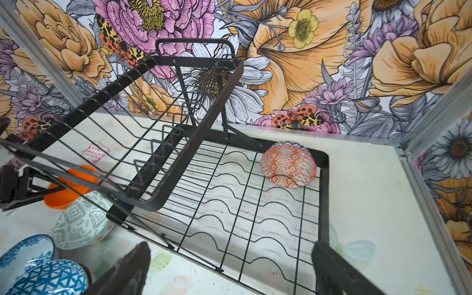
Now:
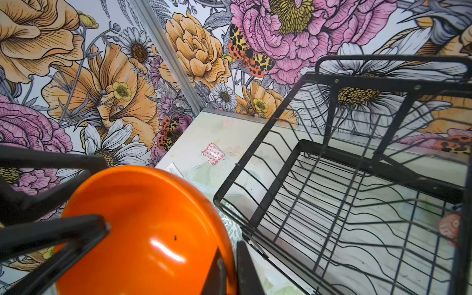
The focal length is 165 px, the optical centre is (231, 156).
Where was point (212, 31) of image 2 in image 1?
[77, 19]
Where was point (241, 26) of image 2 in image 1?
[107, 17]
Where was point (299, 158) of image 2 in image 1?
[181, 142]
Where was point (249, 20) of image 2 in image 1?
[113, 12]
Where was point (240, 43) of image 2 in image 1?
[111, 35]
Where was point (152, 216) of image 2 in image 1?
out of view
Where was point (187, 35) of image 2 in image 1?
[49, 20]
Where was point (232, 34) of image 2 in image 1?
[100, 25]
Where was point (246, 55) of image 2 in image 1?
[121, 48]
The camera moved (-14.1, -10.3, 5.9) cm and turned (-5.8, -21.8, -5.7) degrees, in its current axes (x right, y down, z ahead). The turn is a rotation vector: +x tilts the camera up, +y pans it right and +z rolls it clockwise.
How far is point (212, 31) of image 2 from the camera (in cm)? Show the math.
Match in image 1: (77, 19)
Lens distortion: small, but non-square pixels can throw off triangulation
Depth ≈ 49.7 cm
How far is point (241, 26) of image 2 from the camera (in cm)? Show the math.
Match in image 1: (107, 17)
Lens distortion: small, but non-square pixels can throw off triangulation
Depth ≈ 43.6 cm
